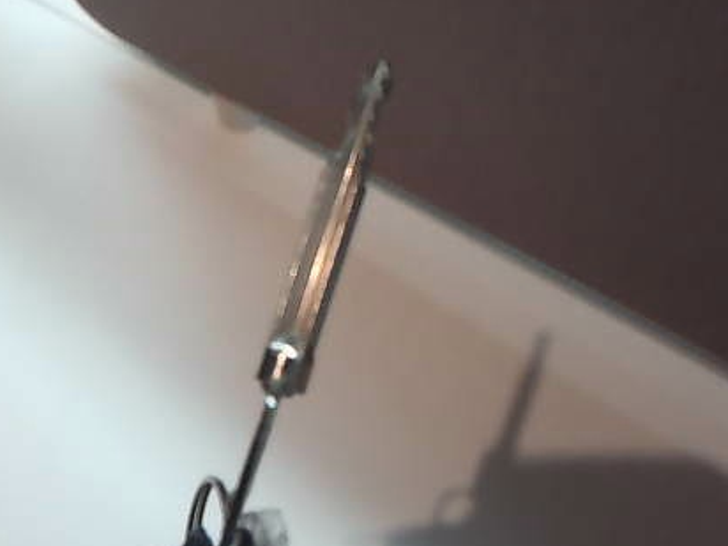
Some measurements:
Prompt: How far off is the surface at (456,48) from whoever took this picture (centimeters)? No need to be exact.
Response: About 24 cm.

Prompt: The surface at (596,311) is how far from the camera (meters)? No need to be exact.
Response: About 0.33 m.

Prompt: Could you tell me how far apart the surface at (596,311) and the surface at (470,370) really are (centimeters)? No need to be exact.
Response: About 6 cm.

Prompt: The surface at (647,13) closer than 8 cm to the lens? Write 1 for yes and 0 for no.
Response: 0

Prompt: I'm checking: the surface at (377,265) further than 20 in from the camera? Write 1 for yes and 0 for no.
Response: 0

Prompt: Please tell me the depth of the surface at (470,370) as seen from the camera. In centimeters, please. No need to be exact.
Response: About 32 cm.

